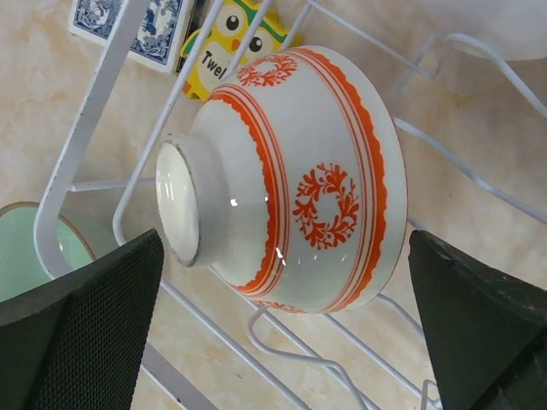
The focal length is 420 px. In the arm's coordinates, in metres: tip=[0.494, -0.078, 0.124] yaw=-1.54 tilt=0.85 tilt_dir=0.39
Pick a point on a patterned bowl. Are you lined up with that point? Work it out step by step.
Patterned bowl: at (280, 179)
Going straight down, the gripper lands at: (285, 241)
Error right in the picture ≈ 0.004 m
Error up in the picture ≈ 0.023 m
Picture right, in the arm's axes = (cos(yaw), sin(yaw)) = (cos(-1.54), sin(-1.54)) = (0.031, -1.000)
Picture up, in the arm's axes = (-sin(yaw), cos(yaw)) = (1.000, 0.031)
Move = error right × picture right + error up × picture up = 0.004 × (0.031, -1.000) + 0.023 × (1.000, 0.031) = (0.023, -0.003) m
New position = tip + move = (0.494, -0.078) + (0.023, -0.003) = (0.517, -0.081) m
Length of the move = √(0.023² + (-0.003)²) = 0.023 m
Lined up (within 0.02 m)? 0.023 ≥ 0.02, so no
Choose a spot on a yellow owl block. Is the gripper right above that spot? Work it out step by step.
Yellow owl block: at (240, 10)
Going straight down, the gripper lands at: (285, 241)
Error right in the picture ≈ -0.058 m
Error up in the picture ≈ 0.109 m
Picture right, in the arm's axes = (cos(yaw), sin(yaw)) = (cos(-1.54), sin(-1.54)) = (0.031, -1.000)
Picture up, in the arm's axes = (-sin(yaw), cos(yaw)) = (1.000, 0.031)
Move = error right × picture right + error up × picture up = -0.058 × (0.031, -1.000) + 0.109 × (1.000, 0.031) = (0.107, 0.061) m
New position = tip + move = (0.494, -0.078) + (0.107, 0.061) = (0.601, -0.017) m
Length of the move = √(0.107² + 0.061²) = 0.123 m
Lined up (within 0.02 m)? 0.123 ≥ 0.02, so no
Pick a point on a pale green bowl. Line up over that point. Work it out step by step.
Pale green bowl: at (9, 270)
Going straight down, the gripper lands at: (285, 241)
Error right in the picture ≈ -0.225 m
Error up in the picture ≈ -0.049 m
Picture right, in the arm's axes = (cos(yaw), sin(yaw)) = (cos(-1.54), sin(-1.54)) = (0.031, -1.000)
Picture up, in the arm's axes = (-sin(yaw), cos(yaw)) = (1.000, 0.031)
Move = error right × picture right + error up × picture up = -0.225 × (0.031, -1.000) + (-0.049) × (1.000, 0.031) = (-0.056, 0.223) m
New position = tip + move = (0.494, -0.078) + (-0.056, 0.223) = (0.438, 0.145) m
Length of the move = √((-0.056)² + 0.223²) = 0.230 m
Lined up before moving (within 0.02 m)? 0.230 ≥ 0.02, so no
